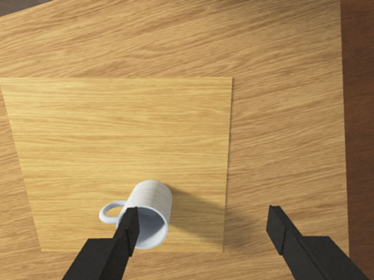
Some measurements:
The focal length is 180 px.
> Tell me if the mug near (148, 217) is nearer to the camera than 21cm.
no
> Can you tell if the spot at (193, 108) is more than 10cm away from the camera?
yes
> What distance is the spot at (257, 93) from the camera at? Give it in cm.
28.8cm
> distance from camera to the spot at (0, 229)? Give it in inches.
14.0in
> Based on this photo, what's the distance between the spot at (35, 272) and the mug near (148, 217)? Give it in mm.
285mm
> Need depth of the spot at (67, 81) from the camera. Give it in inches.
11.2in
